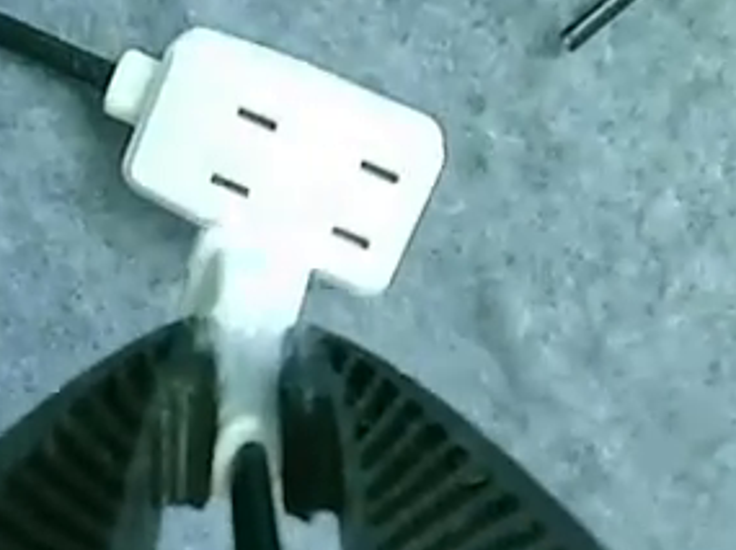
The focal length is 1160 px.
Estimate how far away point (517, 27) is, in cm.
20.4
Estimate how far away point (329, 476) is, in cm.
11.3
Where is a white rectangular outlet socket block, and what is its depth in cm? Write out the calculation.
Pixel: (251, 138)
Edges: (112, 83), (418, 215)
Apparent size = sqrt((418 - 112)^2 + (215 - 83)^2) = 333 px
True size: about 5.5 cm
Depth = focal length * true size / apparent size = 1160 * 5.5 / 333 = 19.2 cm
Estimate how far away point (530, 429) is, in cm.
22.0
